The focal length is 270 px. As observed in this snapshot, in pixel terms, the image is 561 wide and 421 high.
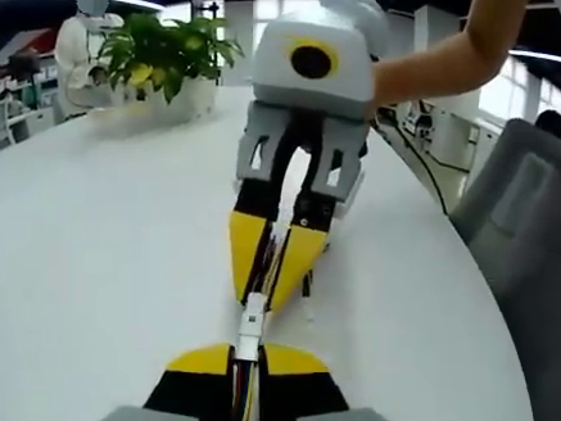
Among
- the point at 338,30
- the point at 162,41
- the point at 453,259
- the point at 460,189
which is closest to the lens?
the point at 338,30

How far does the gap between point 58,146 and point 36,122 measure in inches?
106.48

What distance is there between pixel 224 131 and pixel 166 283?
46.1 cm

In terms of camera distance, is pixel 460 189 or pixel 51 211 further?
pixel 460 189

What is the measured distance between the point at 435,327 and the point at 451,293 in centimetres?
4.8

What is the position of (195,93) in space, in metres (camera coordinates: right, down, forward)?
(-0.206, -0.298, 0.614)

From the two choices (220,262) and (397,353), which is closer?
(397,353)

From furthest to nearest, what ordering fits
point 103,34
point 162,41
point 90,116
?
point 103,34, point 90,116, point 162,41

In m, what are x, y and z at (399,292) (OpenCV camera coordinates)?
(0.098, 0.064, 0.198)

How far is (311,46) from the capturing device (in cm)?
12.7

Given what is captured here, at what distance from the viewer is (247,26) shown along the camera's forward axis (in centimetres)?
466.3

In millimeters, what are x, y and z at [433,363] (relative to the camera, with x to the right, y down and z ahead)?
(105, 99, 138)

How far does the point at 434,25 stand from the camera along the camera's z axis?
348.6 centimetres

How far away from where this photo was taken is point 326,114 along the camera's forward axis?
172 millimetres

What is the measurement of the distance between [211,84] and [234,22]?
542.0cm

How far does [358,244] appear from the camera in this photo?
0.252 m

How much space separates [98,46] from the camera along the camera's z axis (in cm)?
98.6

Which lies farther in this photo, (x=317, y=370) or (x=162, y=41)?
(x=162, y=41)

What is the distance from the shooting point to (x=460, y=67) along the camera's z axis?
220 mm

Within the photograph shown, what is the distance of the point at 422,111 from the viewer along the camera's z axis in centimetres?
362.3

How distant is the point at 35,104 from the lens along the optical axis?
8.377 feet

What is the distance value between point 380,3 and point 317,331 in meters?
6.022

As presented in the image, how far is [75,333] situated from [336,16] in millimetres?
267
